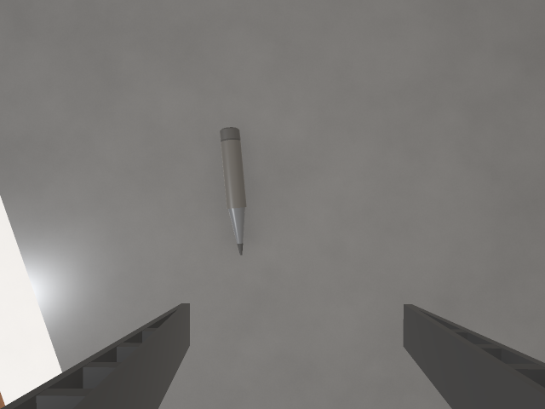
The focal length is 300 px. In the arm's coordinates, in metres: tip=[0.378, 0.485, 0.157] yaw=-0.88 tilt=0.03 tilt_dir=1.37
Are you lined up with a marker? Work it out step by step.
Marker: at (234, 181)
Where the gripper would land: (288, 275)
Error right in the image ≈ -0.036 m
Error up in the image ≈ 0.065 m
Image right, in the arm's axes = (cos(yaw), sin(yaw)) = (cos(-0.88), sin(-0.88)) = (0.637, -0.771)
Image up, in the arm's axes = (-sin(yaw), cos(yaw)) = (0.771, 0.637)
Move = error right * image right + error up * image up = -0.036 * (0.637, -0.771) + 0.065 * (0.771, 0.637) = (0.027, 0.069) m
Goal = tip + move = (0.378, 0.485) + (0.027, 0.069) = (0.405, 0.554) m
Length of the move = sqrt(0.027^2 + 0.069^2) = 0.074 m
Lined up (within 0.02 m)? 0.074 >= 0.02, so no
